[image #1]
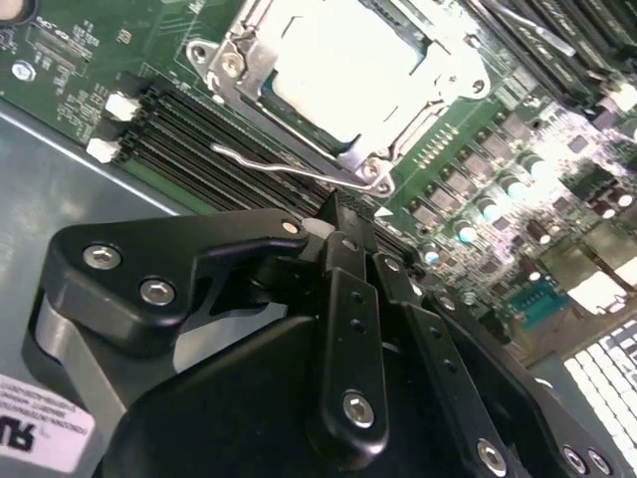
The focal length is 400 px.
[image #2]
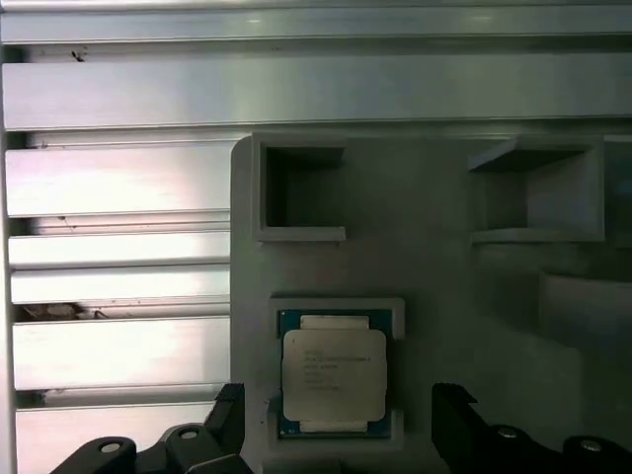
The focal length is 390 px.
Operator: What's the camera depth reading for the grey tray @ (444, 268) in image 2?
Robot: 17.6 cm
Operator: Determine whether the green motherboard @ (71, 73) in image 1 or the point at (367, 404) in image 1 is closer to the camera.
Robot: The point at (367, 404) in image 1
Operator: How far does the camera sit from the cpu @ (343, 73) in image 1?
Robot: 14.9 cm
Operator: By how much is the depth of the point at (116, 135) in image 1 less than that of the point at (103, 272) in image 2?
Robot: 2.8 cm
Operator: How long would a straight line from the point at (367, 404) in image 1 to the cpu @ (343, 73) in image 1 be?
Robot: 12.2 cm
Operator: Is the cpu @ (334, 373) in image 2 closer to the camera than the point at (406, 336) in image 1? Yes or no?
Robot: No
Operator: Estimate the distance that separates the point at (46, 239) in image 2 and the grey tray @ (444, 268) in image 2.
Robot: 18.3 cm
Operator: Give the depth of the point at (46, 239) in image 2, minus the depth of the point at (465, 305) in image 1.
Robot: -4.4 cm
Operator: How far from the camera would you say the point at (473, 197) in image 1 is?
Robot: 18.5 cm
